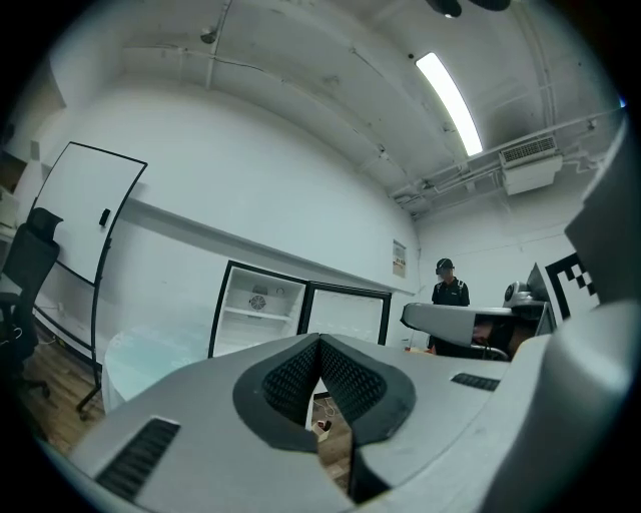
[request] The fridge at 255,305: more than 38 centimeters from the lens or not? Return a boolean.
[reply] true
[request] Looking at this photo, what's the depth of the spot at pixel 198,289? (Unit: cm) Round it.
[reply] 94
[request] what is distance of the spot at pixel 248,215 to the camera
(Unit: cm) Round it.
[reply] 110
